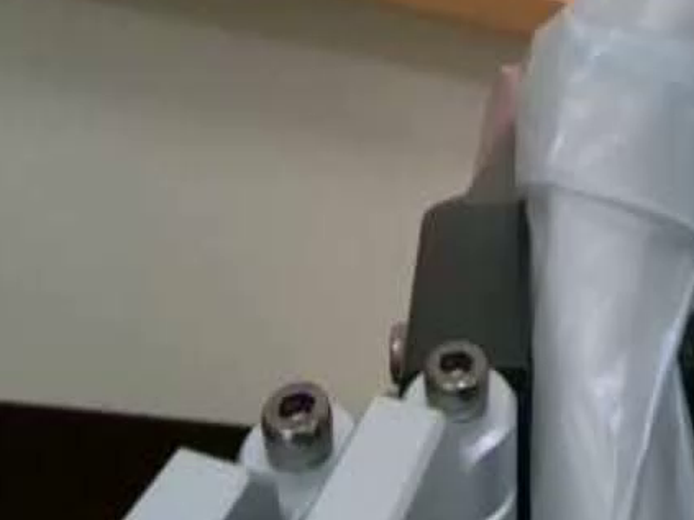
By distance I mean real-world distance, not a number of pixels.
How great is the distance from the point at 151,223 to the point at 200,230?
17 millimetres

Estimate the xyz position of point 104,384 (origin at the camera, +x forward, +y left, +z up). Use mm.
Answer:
(324, 88, -34)

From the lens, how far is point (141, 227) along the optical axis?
303 mm

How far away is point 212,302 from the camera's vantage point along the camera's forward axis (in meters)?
0.314

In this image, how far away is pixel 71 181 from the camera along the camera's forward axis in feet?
0.976

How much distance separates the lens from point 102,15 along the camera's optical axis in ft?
0.912

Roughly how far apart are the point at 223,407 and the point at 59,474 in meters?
0.360

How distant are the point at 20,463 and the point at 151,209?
40.2 cm

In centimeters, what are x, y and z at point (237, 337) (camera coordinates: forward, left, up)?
(31.9, 3.9, -2.1)

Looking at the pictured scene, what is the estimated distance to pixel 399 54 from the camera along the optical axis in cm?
28.2

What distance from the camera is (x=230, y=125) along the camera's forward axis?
0.291 meters

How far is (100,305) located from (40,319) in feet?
0.070

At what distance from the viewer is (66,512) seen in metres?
0.618

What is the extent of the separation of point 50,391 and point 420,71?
16.5 centimetres

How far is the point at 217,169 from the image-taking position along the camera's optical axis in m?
0.296

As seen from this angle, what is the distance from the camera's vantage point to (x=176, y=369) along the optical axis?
323mm

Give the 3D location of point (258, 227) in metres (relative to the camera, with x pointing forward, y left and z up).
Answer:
(0.304, 0.031, 0.010)

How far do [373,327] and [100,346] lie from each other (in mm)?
100
